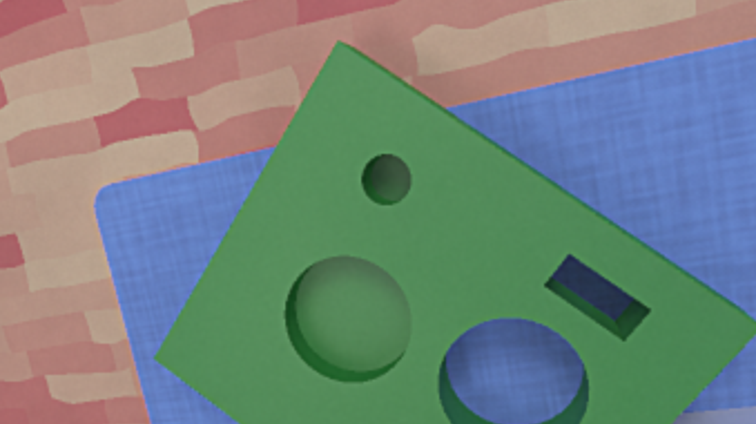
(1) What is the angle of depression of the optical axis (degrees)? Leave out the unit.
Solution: 76
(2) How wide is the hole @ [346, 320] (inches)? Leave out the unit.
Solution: 2
